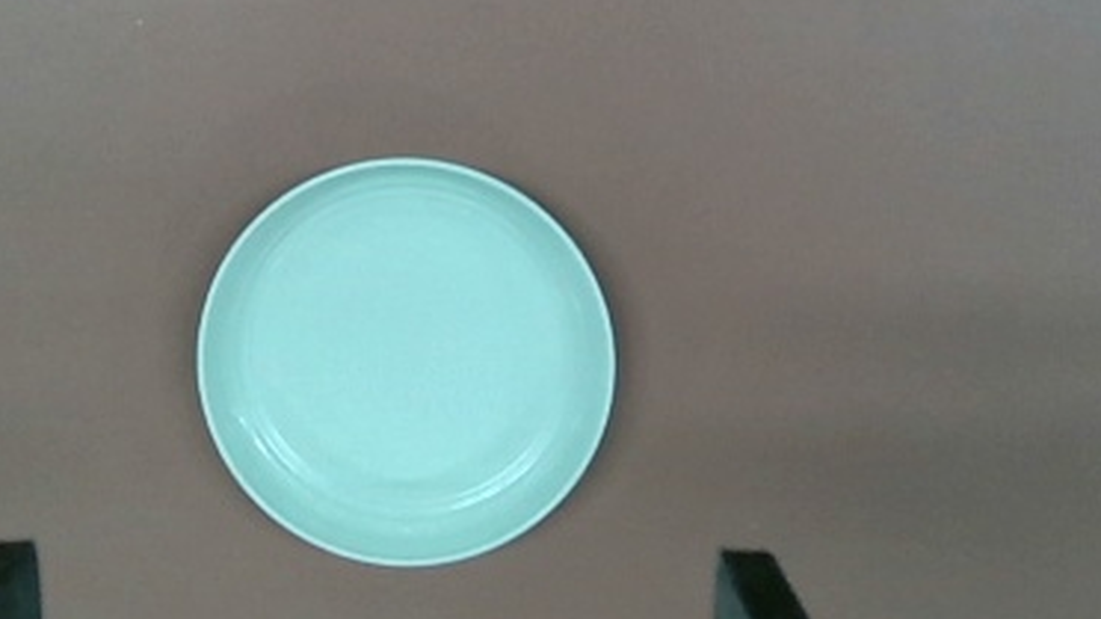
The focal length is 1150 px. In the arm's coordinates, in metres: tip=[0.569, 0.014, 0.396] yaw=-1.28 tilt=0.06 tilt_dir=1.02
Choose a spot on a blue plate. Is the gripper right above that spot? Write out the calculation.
Blue plate: pixel (406, 333)
Going straight down, the gripper lands at: (466, 225)
Offset right in the image ~ -0.030 m
Offset up in the image ~ -0.054 m
Image right, in the arm's axes = (cos(yaw), sin(yaw)) = (cos(-1.28), sin(-1.28)) = (0.287, -0.958)
Image up, in the arm's axes = (-sin(yaw), cos(yaw)) = (0.958, 0.287)
Move = offset right * image right + offset up * image up = -0.030 * (0.287, -0.958) + (-0.054) * (0.958, 0.287) = (-0.060, 0.013) m
Goal = tip + move = (0.569, 0.014) + (-0.060, 0.013) = (0.509, 0.027) m
Distance to move = sqrt((-0.060)**2 + 0.013**2) = 0.061 m
Lined up (within 0.02 m)? 0.061 >= 0.02, so no
